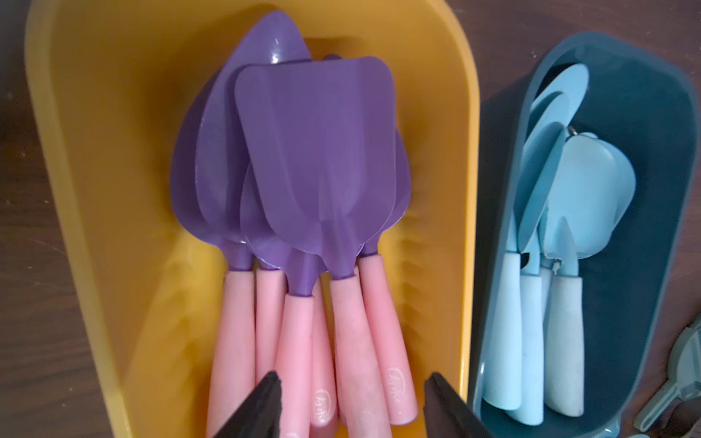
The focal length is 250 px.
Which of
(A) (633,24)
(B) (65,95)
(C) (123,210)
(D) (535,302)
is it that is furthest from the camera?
(A) (633,24)

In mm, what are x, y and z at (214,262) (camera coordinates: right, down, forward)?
(-85, 22, 155)

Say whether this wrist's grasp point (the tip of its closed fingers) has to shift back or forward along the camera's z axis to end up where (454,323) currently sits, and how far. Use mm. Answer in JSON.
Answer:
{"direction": "forward", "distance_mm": 42}

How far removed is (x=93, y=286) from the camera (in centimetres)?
8.5

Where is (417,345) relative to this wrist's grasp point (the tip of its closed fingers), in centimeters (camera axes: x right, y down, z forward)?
(4.7, 2.7, 7.5)

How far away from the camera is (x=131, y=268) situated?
0.104m

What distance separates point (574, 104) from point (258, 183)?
0.212m

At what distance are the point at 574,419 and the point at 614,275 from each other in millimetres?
115

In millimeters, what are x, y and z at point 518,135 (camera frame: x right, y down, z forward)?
(87, -44, 127)

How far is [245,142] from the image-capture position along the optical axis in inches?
4.62

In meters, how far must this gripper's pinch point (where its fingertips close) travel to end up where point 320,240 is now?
0.055

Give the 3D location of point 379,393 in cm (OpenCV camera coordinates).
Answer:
(1.6, 8.3, 13.1)

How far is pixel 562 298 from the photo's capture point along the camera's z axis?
0.183 m

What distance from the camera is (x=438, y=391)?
0.079 metres

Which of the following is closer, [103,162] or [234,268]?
[103,162]

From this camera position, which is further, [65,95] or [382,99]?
[382,99]

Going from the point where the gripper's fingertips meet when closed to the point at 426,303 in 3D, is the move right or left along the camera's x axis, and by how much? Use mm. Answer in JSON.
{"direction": "right", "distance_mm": 49}

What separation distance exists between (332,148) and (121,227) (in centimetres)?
9.3

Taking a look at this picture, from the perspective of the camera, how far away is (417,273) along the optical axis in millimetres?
165

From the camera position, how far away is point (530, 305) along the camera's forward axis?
17.9cm

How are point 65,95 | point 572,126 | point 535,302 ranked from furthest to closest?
point 572,126, point 535,302, point 65,95

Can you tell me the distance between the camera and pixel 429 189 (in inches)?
5.67

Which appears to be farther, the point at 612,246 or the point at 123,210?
the point at 612,246

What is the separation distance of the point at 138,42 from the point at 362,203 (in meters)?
0.114

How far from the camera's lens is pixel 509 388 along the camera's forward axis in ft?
0.550

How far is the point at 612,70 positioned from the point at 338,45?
16.8 centimetres

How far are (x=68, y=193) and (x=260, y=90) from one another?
7.4cm
